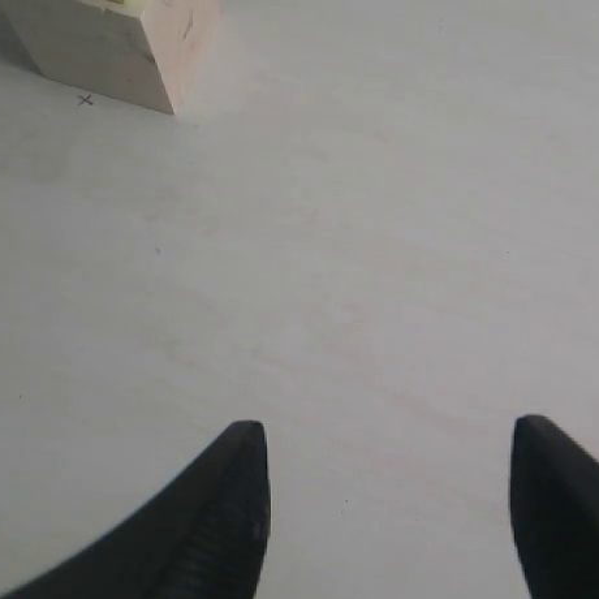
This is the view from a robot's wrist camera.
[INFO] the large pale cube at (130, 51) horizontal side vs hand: left
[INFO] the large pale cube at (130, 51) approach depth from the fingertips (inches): 10
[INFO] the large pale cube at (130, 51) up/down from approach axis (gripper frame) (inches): up by 3
